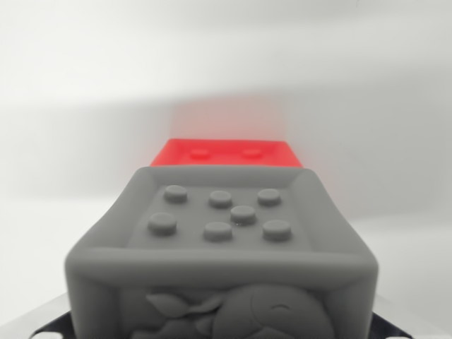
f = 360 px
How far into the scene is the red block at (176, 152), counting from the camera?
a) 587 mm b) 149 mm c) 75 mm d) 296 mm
b)
